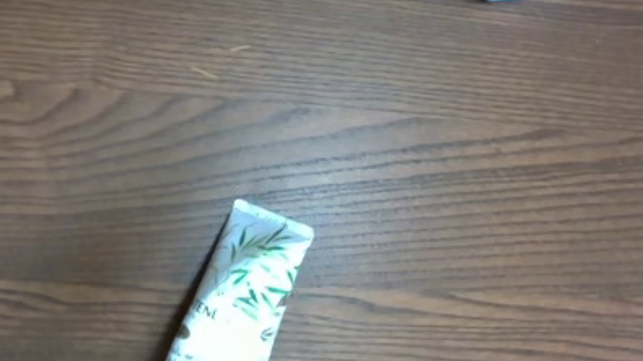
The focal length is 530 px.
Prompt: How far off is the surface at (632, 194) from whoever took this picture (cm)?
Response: ~40.6 cm

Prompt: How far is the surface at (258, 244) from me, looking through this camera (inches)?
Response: ~12.5 in

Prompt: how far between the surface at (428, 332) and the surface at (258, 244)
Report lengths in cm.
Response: ~13.4 cm

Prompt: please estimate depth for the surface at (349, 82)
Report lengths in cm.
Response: ~36.6 cm

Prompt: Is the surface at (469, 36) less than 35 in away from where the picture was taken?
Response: yep

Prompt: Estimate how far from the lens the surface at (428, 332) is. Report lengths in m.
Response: ~0.357 m

